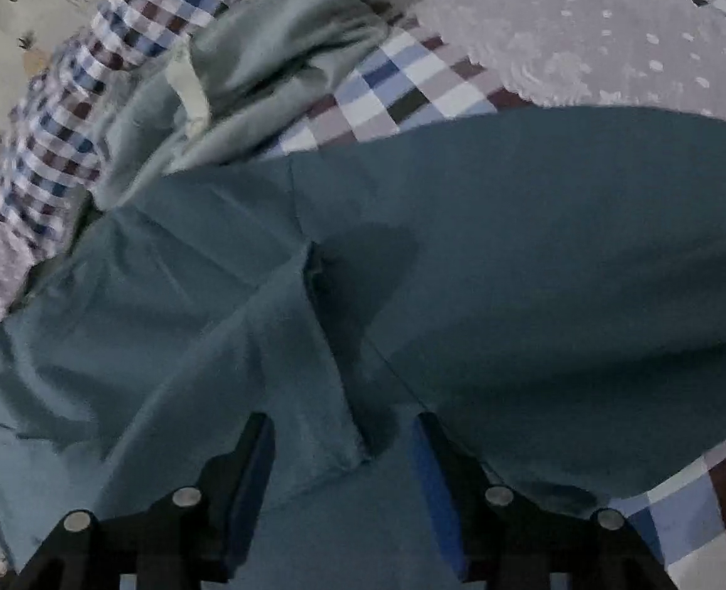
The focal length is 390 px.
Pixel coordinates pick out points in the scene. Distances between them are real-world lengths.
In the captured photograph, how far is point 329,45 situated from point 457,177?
7.72 inches

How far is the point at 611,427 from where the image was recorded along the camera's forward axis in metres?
0.102

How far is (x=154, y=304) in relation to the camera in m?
0.202

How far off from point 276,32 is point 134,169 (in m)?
0.190

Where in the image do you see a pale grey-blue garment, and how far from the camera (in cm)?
(274, 50), 25.7 cm

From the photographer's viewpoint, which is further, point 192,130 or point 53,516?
point 192,130

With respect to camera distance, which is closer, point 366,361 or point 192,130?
point 366,361

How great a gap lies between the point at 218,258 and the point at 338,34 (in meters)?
0.213

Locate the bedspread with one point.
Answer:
(569, 26)

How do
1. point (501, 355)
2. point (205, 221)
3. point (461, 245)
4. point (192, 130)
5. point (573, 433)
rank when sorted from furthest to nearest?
point (192, 130) > point (205, 221) > point (461, 245) > point (501, 355) > point (573, 433)

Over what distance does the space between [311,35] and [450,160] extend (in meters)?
0.185

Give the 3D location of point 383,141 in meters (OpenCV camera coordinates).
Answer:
(0.012, -0.086, 0.203)

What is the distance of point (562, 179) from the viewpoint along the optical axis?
5.54 inches

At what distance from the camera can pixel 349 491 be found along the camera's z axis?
125 millimetres

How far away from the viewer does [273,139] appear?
0.261 m

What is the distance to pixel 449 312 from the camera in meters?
0.142

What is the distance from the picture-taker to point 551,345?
12.1 cm

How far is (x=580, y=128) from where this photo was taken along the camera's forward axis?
145 mm

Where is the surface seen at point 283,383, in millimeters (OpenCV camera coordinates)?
(-31, 35, 147)
